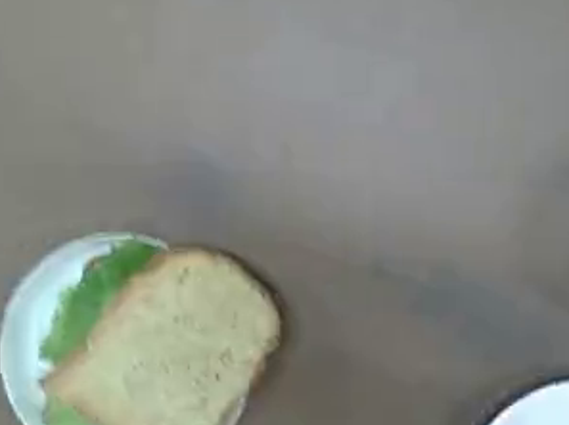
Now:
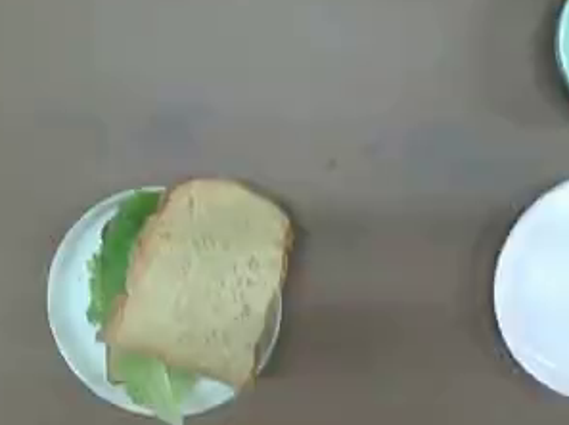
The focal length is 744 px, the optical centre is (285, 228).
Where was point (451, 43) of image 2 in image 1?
[508, 196]
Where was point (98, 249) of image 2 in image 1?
[75, 284]
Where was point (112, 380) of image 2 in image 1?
[42, 420]
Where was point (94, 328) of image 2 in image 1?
[43, 365]
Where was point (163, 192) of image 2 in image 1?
[161, 250]
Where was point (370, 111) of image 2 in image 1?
[401, 238]
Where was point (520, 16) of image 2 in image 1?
out of view
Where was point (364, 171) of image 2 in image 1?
[375, 296]
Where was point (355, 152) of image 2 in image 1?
[372, 273]
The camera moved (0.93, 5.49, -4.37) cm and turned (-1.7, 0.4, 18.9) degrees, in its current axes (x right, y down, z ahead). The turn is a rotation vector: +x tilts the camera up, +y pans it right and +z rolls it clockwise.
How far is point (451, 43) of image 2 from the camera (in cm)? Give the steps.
Match in image 1: (508, 196)
Lens distortion: small
Corrected for the turn = (508, 196) rotated by (1.7, -0.4, -18.9) degrees = (477, 105)
Shift in y = 105 - 43 = 62 px
Pixels from centre = 105 - 228 = -123 px
Depth = (focal length * move down - pixels from centre * move ahead) / shift = (744 * 5.49 - (-123) * (-4.37)) / 62 = (4084.56 - 537.51) / 62 = 3547.05 / 62 = 57.2 cm
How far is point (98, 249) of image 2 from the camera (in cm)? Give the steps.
Match in image 1: (75, 284)
Lens distortion: small
Corrected for the turn = (75, 284) rotated by (1.7, -0.4, -18.9) degrees = (96, 328)
Shift in y = 328 - 249 = 79 px
Pixels from centre = 328 - 228 = 100 px
Depth = (focal length * move down - pixels from centre * move ahead) / shift = (744 * 5.49 - 100 * (-4.37)) / 79 = (4084.56 - (-437)) / 79 = 4521.56 / 79 = 57.2 cm
